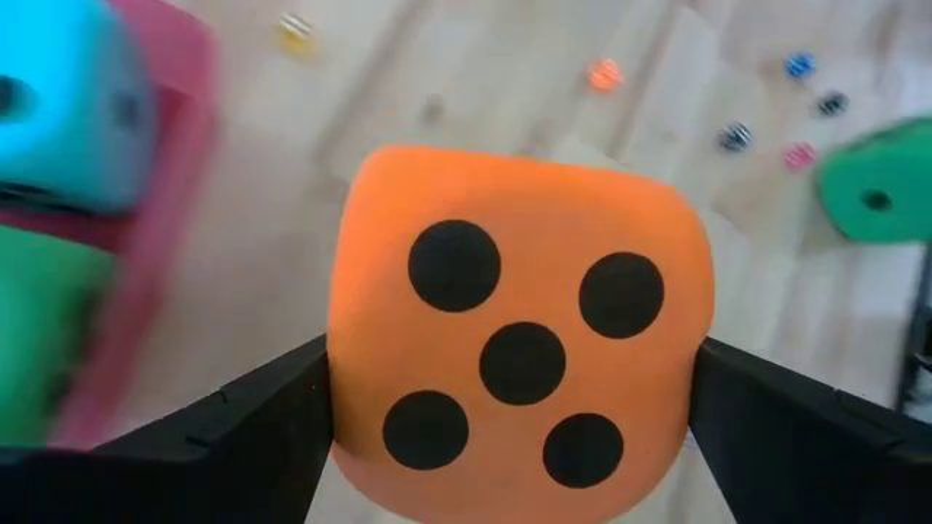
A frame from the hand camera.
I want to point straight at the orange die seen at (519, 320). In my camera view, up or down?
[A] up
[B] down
A
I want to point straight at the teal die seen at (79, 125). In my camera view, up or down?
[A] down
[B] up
B
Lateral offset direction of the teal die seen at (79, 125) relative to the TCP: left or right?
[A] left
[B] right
A
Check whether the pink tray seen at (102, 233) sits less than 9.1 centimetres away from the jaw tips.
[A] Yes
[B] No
B
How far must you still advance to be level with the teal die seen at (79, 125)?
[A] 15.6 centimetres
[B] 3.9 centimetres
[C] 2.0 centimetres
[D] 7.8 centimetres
D
